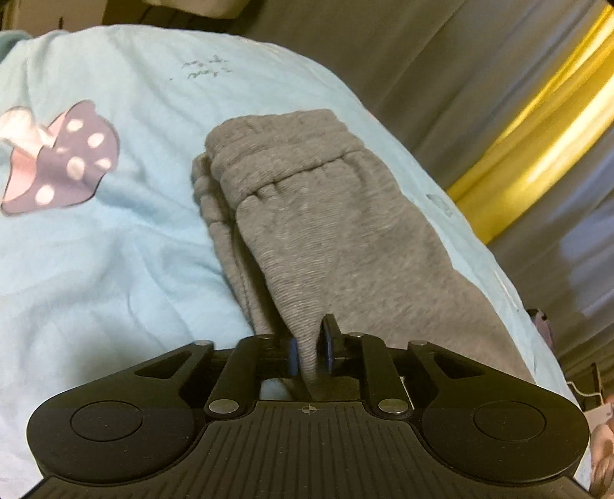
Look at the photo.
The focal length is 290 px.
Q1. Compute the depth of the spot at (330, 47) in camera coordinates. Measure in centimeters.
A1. ~90.2 centimeters

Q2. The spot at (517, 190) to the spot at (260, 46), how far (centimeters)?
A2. ~101.5 centimeters

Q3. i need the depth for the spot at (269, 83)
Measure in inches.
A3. ~11.5 inches

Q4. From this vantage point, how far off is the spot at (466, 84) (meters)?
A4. ~0.788 meters

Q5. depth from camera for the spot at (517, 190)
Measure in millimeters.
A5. ~870 millimeters

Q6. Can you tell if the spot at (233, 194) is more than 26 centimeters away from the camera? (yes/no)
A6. no

